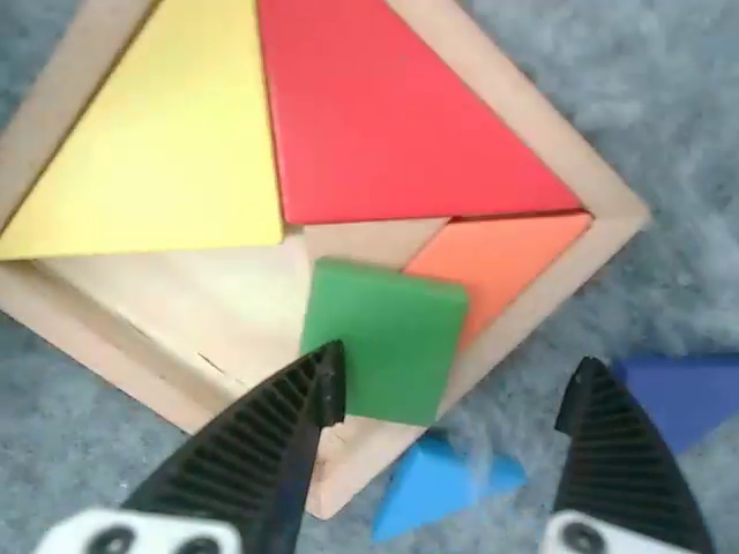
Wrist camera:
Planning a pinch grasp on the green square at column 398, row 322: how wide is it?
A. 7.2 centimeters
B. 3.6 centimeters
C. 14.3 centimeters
B.
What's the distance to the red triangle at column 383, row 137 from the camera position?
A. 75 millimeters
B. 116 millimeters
B.
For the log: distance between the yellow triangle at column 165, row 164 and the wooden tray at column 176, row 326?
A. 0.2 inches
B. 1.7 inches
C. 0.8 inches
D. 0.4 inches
B.
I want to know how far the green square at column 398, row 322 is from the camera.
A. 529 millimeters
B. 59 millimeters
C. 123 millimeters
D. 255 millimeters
C.
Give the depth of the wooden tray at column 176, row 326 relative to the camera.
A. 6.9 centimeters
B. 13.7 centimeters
B.
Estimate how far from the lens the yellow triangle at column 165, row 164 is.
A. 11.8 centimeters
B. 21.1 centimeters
A.
